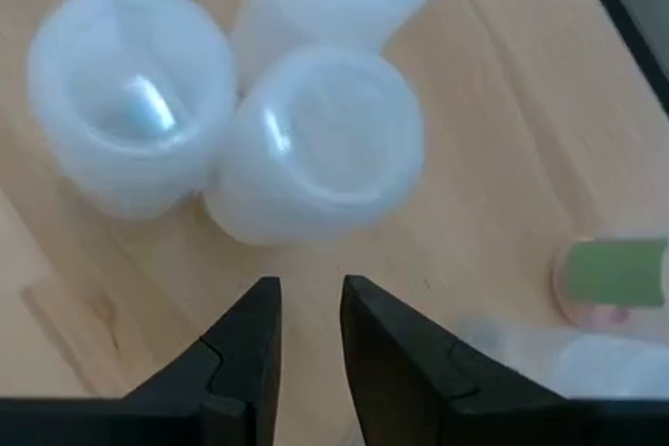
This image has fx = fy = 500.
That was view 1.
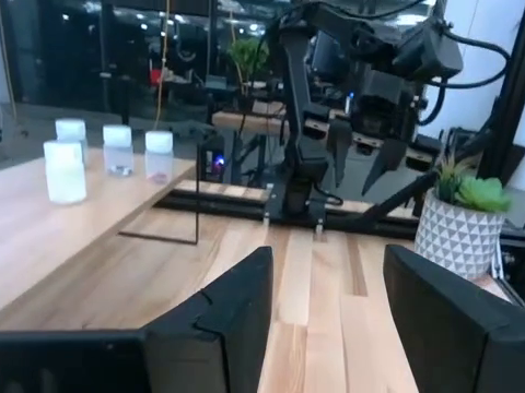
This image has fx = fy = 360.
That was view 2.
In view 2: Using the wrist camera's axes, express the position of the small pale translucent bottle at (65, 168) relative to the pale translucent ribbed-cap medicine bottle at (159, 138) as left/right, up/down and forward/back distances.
59 mm to the left, 46 mm down, 92 mm back
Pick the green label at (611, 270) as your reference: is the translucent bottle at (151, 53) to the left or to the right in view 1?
Left
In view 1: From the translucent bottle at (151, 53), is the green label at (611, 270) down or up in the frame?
Down
